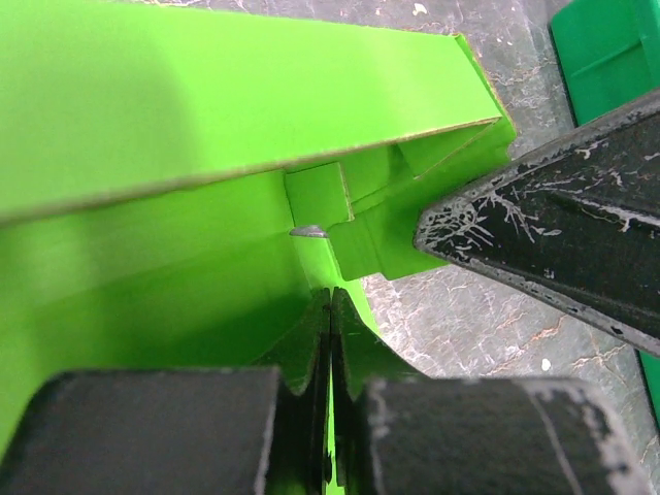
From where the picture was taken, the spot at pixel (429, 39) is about 3.3 inches away.
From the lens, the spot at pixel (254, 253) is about 5.7 inches away.
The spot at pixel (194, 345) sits 5.2 inches from the camera.
